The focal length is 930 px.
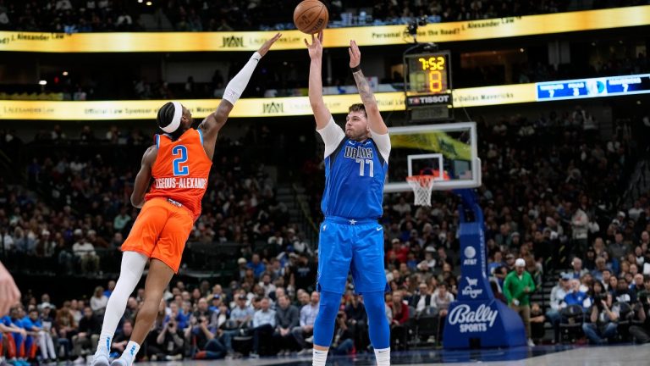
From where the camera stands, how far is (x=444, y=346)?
16.6m

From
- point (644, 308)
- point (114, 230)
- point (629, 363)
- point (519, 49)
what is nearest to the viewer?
point (629, 363)

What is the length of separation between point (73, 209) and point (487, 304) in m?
15.5

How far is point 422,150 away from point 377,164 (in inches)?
360

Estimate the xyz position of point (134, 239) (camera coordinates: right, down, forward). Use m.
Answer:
(-1.48, 0.44, 7.26)

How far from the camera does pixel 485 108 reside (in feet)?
118

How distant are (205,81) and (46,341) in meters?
20.5

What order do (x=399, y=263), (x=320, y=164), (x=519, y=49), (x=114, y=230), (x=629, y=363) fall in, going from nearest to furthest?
(x=629, y=363)
(x=399, y=263)
(x=114, y=230)
(x=320, y=164)
(x=519, y=49)

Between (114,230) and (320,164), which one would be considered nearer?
(114,230)

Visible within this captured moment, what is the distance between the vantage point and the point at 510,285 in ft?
58.3

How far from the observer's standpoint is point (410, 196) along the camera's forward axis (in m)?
27.8

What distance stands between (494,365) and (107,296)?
424 inches

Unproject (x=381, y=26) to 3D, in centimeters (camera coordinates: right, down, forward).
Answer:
(205, -568, 3400)

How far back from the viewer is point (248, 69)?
793cm

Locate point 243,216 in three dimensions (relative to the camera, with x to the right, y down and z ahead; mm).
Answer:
(-2448, 1002, 28000)

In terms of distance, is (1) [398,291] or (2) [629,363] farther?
(1) [398,291]

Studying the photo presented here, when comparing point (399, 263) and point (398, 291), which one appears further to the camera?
point (399, 263)

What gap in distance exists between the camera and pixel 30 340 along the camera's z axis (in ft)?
58.8

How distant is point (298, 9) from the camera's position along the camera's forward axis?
27.5 feet

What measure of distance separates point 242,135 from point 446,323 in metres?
21.9

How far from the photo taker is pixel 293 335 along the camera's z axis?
17.8 meters

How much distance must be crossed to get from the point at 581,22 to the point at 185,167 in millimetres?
27458

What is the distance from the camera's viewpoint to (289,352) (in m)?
17.9
